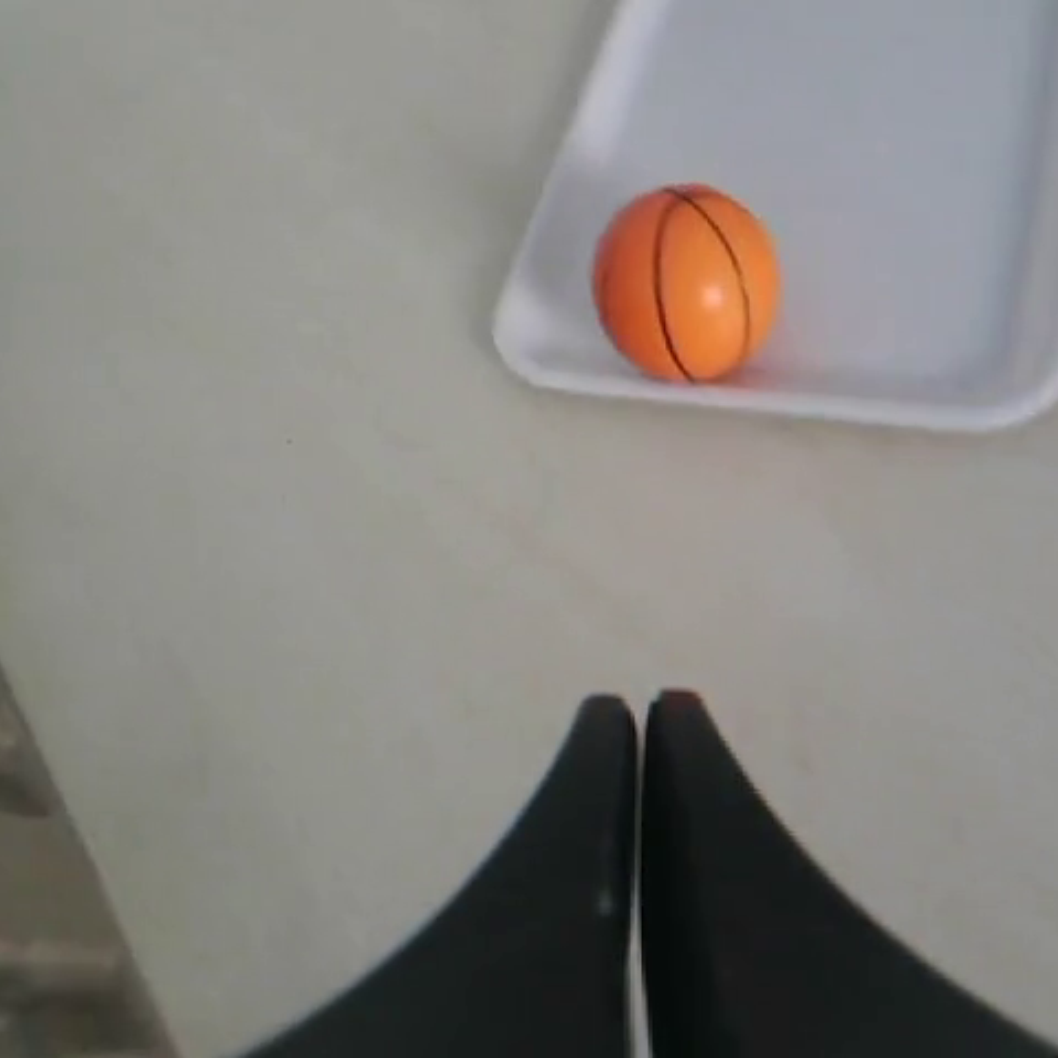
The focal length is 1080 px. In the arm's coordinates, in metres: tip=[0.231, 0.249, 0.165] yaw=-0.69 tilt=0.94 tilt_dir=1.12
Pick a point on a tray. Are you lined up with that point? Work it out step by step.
Tray: pixel (915, 144)
Going straight down, the gripper lands at: (845, 982)
Gap right in the picture: about 0.050 m
Gap up in the picture: about 0.281 m
Picture right, in the arm's axes = (cos(yaw), sin(yaw)) = (cos(-0.69), sin(-0.69)) = (0.771, -0.637)
Picture up, in the arm's axes = (-sin(yaw), cos(yaw)) = (0.637, 0.771)
Move = gap right * picture right + gap up * picture up = 0.050 * (0.771, -0.637) + 0.281 * (0.637, 0.771) = (0.218, 0.185) m
New position = tip + move = (0.231, 0.249) + (0.218, 0.185) = (0.449, 0.434) m
Distance to move = sqrt(0.218^2 + 0.185^2) = 0.286 m
Lined up (within 0.02 m)? 0.286 >= 0.02, so no
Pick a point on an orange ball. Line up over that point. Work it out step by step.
Orange ball: pixel (684, 263)
Going straight down, the gripper lands at: (845, 982)
Gap right in the picture: about -0.024 m
Gap up in the picture: about 0.188 m
Picture right, in the arm's axes = (cos(yaw), sin(yaw)) = (cos(-0.69), sin(-0.69)) = (0.771, -0.637)
Picture up, in the arm's axes = (-sin(yaw), cos(yaw)) = (0.637, 0.771)
Move = gap right * picture right + gap up * picture up = -0.024 * (0.771, -0.637) + 0.188 * (0.637, 0.771) = (0.101, 0.160) m
New position = tip + move = (0.231, 0.249) + (0.101, 0.160) = (0.332, 0.409) m
Distance to move = sqrt(0.101^2 + 0.160^2) = 0.189 m
Lined up before the move (within 0.02 m)? 0.189 >= 0.02, so no
